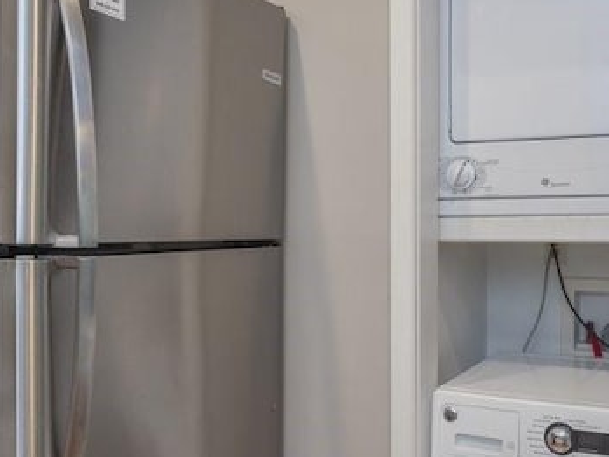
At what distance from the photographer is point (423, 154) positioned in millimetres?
1608

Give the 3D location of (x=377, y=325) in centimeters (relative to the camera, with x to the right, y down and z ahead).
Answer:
(18, 23, 165)

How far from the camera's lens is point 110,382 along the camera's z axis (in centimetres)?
123

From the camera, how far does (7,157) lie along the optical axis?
3.67 feet

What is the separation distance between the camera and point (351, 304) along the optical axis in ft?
5.52

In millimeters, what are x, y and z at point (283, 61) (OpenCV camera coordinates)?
(-51, -416, 1731)

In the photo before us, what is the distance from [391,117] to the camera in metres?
1.61

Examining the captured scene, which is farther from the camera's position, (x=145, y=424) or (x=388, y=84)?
(x=388, y=84)

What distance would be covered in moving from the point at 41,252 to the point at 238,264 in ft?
1.70

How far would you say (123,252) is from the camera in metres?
1.26

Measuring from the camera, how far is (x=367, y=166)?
1.66m

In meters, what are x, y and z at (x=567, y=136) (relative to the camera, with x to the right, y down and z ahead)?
(0.59, -0.21, 1.53)

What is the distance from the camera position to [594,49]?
1.50 meters

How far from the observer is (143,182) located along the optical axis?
1.30m

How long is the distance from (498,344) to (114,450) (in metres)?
1.26

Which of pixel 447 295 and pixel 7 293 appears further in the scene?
pixel 447 295

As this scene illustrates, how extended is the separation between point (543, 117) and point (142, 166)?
2.93ft

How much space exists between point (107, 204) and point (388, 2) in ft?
2.72

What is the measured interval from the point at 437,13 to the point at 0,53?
1.00 meters

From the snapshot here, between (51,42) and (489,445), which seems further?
(489,445)

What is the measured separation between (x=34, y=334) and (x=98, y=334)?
4.4 inches
